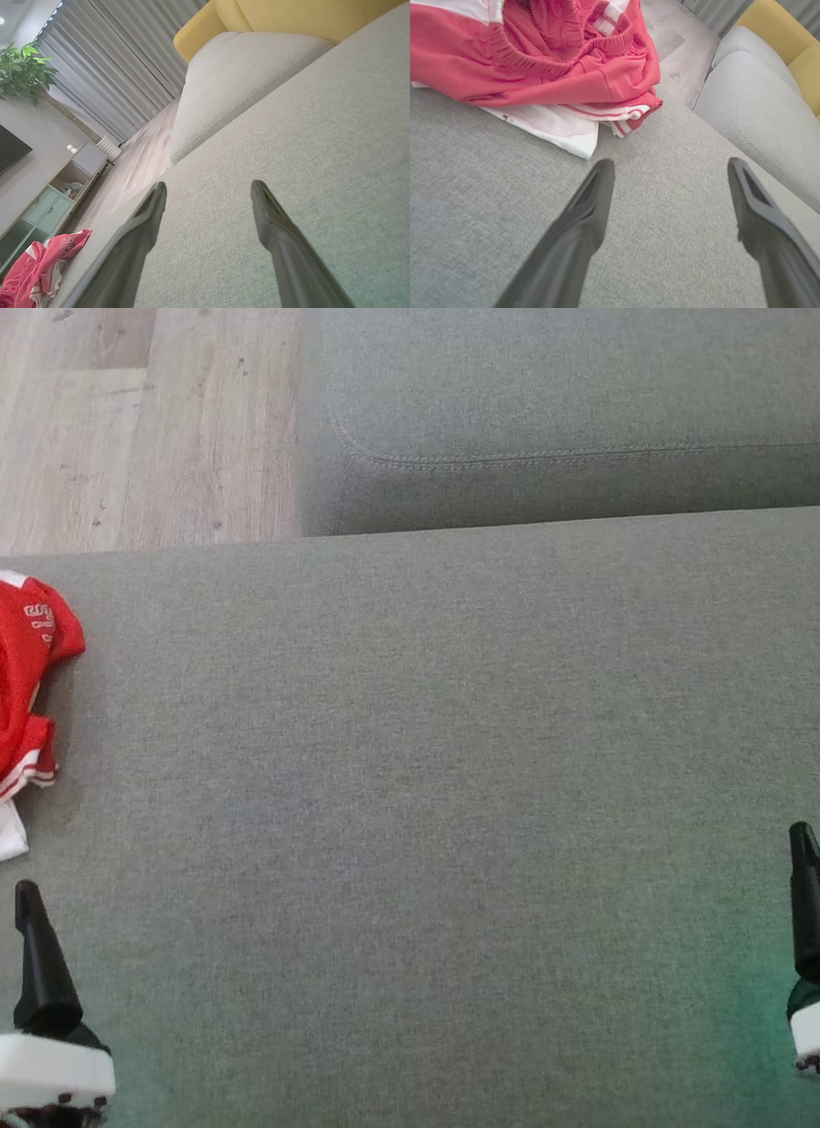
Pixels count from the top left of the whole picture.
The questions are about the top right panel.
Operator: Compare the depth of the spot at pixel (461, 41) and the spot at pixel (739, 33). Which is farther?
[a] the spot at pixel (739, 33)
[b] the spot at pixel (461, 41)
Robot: a
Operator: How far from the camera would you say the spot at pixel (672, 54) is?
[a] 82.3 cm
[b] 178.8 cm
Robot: b
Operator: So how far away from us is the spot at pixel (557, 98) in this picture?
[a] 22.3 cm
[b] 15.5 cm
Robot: a
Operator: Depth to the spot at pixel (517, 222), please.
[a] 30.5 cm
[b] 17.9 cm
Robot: b
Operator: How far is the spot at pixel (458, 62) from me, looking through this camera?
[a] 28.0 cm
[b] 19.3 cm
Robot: b
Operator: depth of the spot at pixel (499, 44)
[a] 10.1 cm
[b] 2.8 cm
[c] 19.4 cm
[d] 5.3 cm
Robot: c
